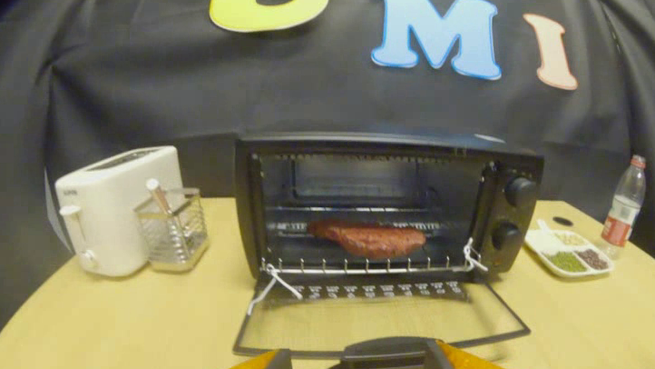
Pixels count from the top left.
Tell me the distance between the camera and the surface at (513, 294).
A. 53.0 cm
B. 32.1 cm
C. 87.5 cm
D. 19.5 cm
B

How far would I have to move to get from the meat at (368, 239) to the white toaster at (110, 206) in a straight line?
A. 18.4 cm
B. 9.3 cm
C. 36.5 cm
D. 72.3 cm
C

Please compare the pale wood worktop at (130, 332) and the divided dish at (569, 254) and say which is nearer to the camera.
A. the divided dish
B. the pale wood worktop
B

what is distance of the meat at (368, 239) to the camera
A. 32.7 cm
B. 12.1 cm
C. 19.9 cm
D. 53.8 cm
A

